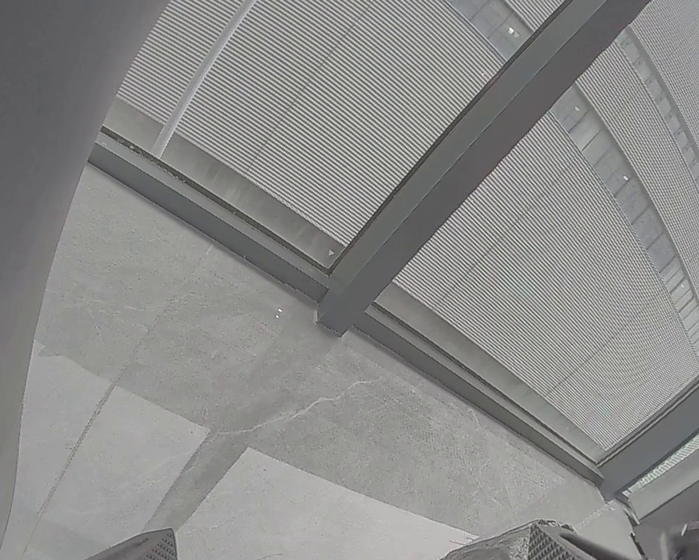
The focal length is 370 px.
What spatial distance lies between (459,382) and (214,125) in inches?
34.58

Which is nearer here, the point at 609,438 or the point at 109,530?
the point at 109,530

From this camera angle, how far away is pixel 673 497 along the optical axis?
3.529ft

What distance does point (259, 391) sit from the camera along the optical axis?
19.64 inches

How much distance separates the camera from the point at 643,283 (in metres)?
0.93

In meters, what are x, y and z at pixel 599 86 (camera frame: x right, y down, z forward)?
(0.546, -0.451, 0.699)

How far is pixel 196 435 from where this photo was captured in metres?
0.37

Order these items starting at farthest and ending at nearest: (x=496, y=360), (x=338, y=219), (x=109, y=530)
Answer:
(x=496, y=360), (x=338, y=219), (x=109, y=530)

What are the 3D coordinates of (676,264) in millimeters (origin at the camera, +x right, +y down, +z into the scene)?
(973, -87, 895)

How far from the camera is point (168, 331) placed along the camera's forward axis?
47.6cm

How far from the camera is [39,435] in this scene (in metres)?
0.25

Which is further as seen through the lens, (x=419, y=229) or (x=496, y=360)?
(x=496, y=360)

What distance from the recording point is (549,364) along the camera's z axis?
3.450 ft

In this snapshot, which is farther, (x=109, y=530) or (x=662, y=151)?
(x=662, y=151)

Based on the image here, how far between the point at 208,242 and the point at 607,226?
96.0 centimetres

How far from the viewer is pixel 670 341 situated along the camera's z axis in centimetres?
102.5

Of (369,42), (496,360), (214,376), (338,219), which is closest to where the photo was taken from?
(214,376)

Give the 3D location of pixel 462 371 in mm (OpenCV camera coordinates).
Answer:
(327, 255, 1012)

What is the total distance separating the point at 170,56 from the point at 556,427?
1594mm

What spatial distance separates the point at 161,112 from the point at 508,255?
85.5 cm

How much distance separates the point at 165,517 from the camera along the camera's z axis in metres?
0.28

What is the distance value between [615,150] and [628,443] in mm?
1214

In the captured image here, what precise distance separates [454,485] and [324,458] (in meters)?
0.31
